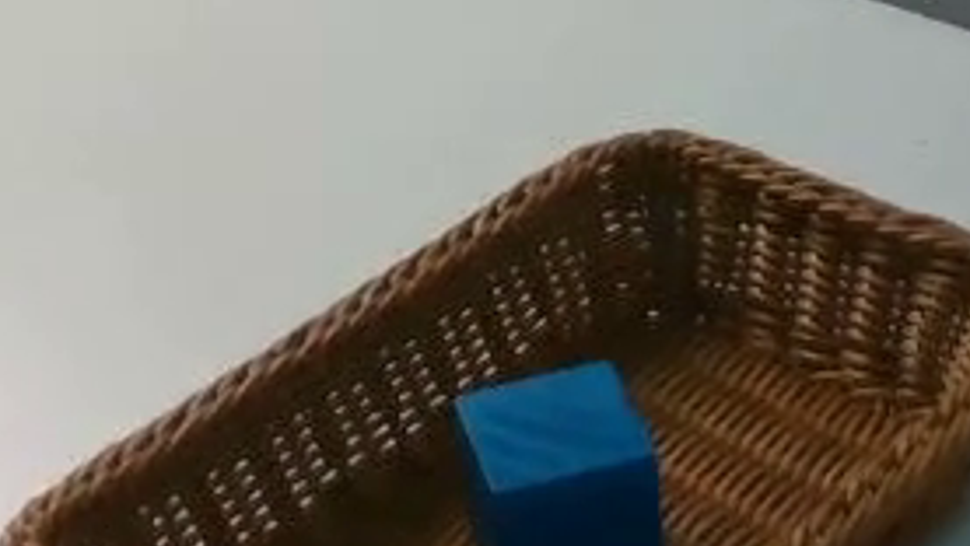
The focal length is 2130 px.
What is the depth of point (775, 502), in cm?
67.9
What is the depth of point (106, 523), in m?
0.611
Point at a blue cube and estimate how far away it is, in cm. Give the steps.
Position in the image: (569, 523)
Endpoints: (473, 515), (657, 471)
Apparent span = √((657 − 473)² + (515 − 471)²) = 189 px
Real span ≈ 5.5 cm
Distance = focal length × real span ÷ apparent span = 2130 × 5.5 ÷ 189 = 62.0 cm
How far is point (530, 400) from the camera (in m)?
0.636
